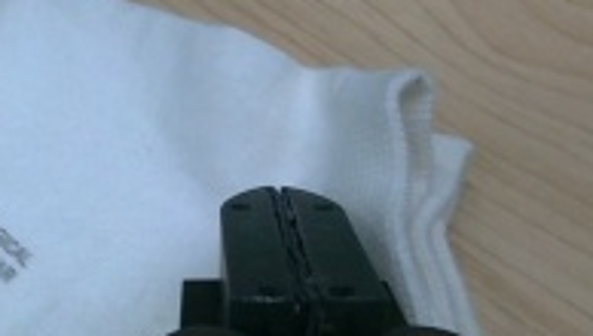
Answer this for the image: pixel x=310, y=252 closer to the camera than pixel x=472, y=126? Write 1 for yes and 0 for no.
1

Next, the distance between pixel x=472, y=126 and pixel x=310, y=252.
Roughly 6.9 cm.

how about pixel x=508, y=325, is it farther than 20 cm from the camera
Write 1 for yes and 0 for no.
0

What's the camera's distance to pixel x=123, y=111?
I'd say 13.2 cm.

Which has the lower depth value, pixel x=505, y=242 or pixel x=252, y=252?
The nearer one is pixel x=252, y=252.

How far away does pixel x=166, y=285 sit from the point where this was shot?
Close to 9.9 cm.

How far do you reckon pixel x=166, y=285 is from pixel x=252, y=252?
Roughly 2.1 cm in a straight line.

